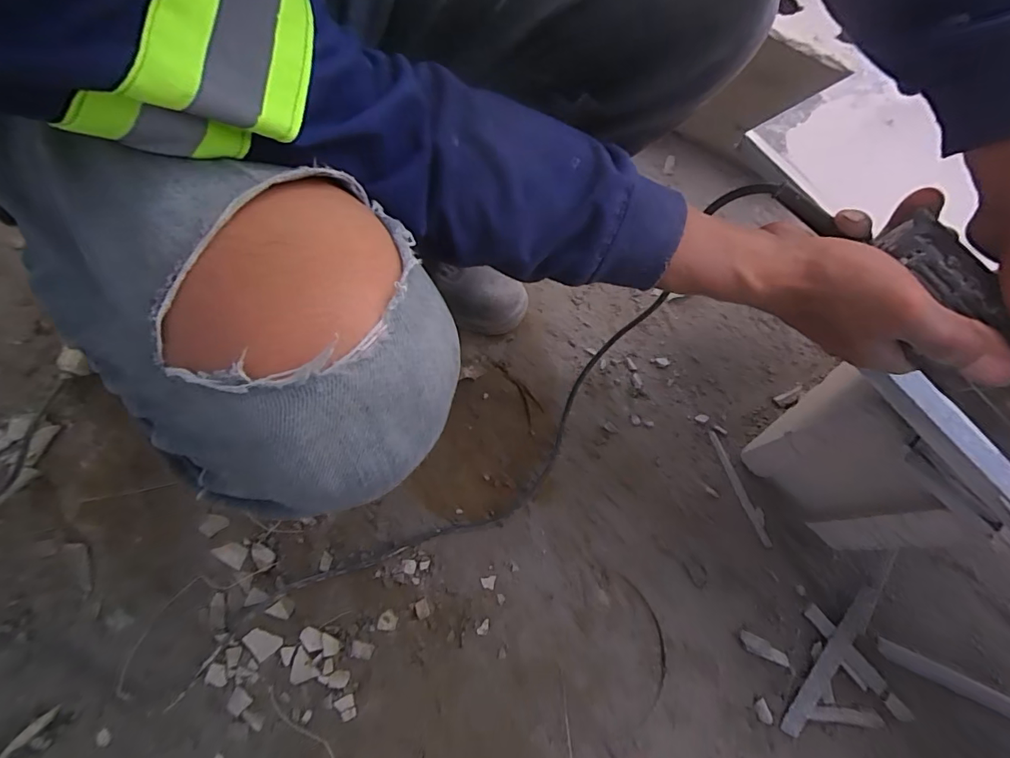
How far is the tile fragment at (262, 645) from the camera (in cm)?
50.1
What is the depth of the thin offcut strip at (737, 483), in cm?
57.0
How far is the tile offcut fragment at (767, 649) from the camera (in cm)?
50.9
